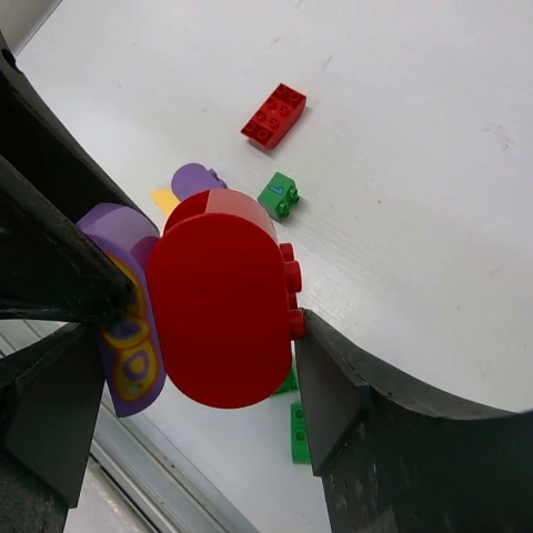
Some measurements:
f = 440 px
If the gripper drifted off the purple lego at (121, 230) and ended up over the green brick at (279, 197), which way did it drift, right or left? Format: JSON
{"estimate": "right"}
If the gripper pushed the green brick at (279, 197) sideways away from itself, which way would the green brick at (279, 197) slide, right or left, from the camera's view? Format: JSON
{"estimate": "right"}
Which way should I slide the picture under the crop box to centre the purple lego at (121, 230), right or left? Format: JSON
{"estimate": "right"}
